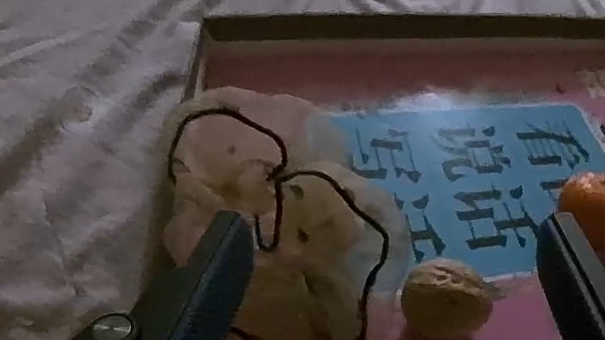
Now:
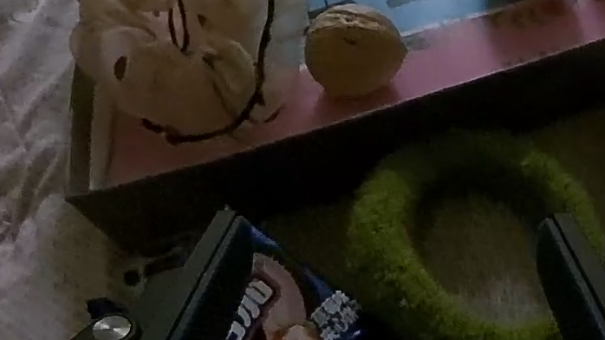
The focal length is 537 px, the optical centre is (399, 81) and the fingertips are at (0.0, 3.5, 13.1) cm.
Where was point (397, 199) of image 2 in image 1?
out of view
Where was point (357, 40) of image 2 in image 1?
[458, 301]
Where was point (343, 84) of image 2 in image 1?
[430, 329]
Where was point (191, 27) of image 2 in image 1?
[285, 233]
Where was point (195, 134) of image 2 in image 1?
out of view
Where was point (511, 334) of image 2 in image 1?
out of view
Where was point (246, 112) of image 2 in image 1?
out of view
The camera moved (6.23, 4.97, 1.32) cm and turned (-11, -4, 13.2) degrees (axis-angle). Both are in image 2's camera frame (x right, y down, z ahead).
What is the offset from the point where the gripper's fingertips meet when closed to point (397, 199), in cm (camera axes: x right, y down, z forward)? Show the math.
In image 1: out of view, so can't triangulate
Depth by eye ≈ 14.0 cm
Right of the camera = (x - centre x) * depth / focal length = (397 - 399) * 14.0 / 537 = -0.1 cm
Down from the camera = (y - centre y) * depth / focal length = (199 - 81) * 14.0 / 537 = 3.1 cm
From the fingertips = (right, down, depth) - fingertips = (-0.1, 3.1, 14.0) - (0.0, 3.5, 13.1) = (-0.1, -0.4, 0.9) cm
Between the fingers? maybe
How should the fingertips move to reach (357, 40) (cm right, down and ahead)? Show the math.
In image 1: (458, 301)
Lens distortion: significant, but it mostly cancels in the depth
Corrected for the turn = (458, 301) rotated by (11, 4, -13.2) degrees = (527, 169)
Shift in x = 527 - 357 = 170 px
Pixels from centre = 527 - 399 = 128 px
Depth = (focal length * move right - pixels from centre * move ahead) / shift = (537 * 6.23 - 128 * 1.32) / 170 = (3345.51 - 168.96) / 170 = 3176.55 / 170 = 18.7 cm
Right of the camera = (x - centre x) * depth / focal length = (357 - 399) * 18.7 / 537 = -1.5 cm
Down from the camera = (y - centre y) * depth / focal length = (40 - 81) * 18.7 / 537 = -1.4 cm
From the fingertips = (right, down, depth) - fingertips = (-1.5, -1.4, 18.7) - (0.0, 3.5, 13.1) = (-1.5, -4.9, 5.6) cm
Between the fingers? no
